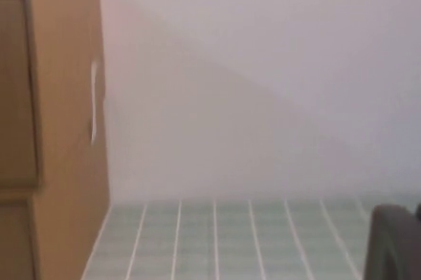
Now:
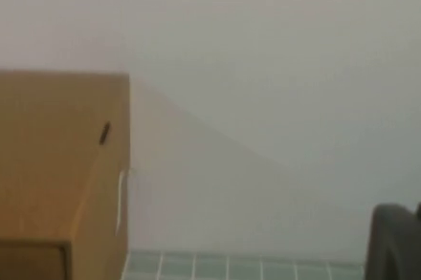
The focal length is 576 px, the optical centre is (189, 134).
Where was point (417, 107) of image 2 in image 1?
[370, 0]
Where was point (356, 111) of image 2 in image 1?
[312, 9]
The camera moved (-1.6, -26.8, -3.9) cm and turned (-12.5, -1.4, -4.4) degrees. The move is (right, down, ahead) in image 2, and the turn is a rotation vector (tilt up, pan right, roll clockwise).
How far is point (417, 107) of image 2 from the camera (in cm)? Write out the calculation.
In image 1: (370, 0)
Lens distortion: small
Corrected for the turn = (370, 0) rotated by (12.5, 1.4, 4.4) degrees = (416, -127)
Parallax in y = -127 - 107 = -234 px
Pixels from centre = -127 - 134 = -261 px
Depth = (focal length * move down - pixels from centre * move ahead) / parallax = (576 * (-26.8) - (-261) * (-3.9)) / (-234) = (-15436.8 - 1017.9) / (-234) = -16454.7 / (-234) = 70.3 cm
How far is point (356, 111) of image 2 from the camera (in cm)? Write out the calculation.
In image 1: (312, 9)
Lens distortion: small
Corrected for the turn = (312, 9) rotated by (12.5, 1.4, 4.4) degrees = (352, -121)
Parallax in y = -121 - 111 = -232 px
Pixels from centre = -121 - 134 = -255 px
Depth = (focal length * move down - pixels from centre * move ahead) / parallax = (576 * (-26.8) - (-255) * (-3.9)) / (-232) = (-15436.8 - 994.5) / (-232) = -16431.3 / (-232) = 70.8 cm
